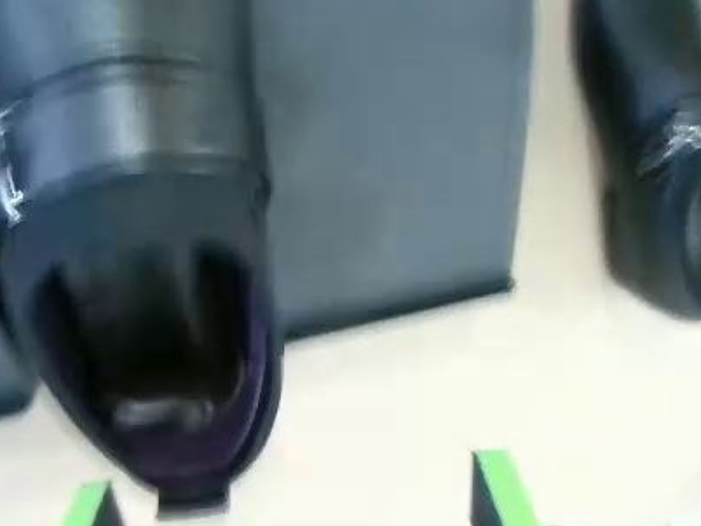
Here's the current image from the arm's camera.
the stand at pixel 381,75 vs the spot at 530,222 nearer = the stand at pixel 381,75
measured distance the spot at 504,251 to the stand at pixel 381,75 = 10.9 centimeters
viewer distance to the spot at 292,397 = 35.9 centimeters
3D distance between the spot at 264,11 and the spot at 124,148 = 9.8 centimeters
sensor-to-spot at 443,279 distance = 29.0 centimeters
depth order the spot at 504,251 vs the spot at 124,148 - farther = the spot at 504,251
the spot at 264,11 observed depth = 20.3 centimeters
